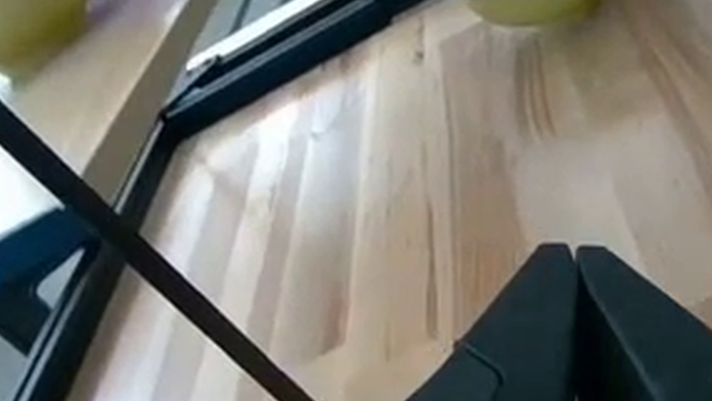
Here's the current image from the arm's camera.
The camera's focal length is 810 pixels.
Q: camera distance: the spot at pixel column 638, row 36 less than the spot at pixel column 105, row 277?
A: Yes
Q: The spot at pixel column 314, row 320 closer than 26 centimetres to the lens?
A: No
Q: Can you tell how far the spot at pixel column 424, row 280 is from the camera? Reply in plain English.
A: In this image, the depth of the spot at pixel column 424, row 280 is roughly 36.5 centimetres.
Q: How far is the spot at pixel column 250, row 158 located from the spot at pixel column 638, row 36? Reply in plain English.
A: The spot at pixel column 250, row 158 and the spot at pixel column 638, row 36 are 28.6 centimetres apart.
Q: By how much does the camera's distance to the spot at pixel column 250, row 158 exceed its distance to the spot at pixel column 576, row 170? Reply in plain English.
A: The offset in depth of the spot at pixel column 250, row 158 relative to the spot at pixel column 576, row 170 is 22.5 centimetres.
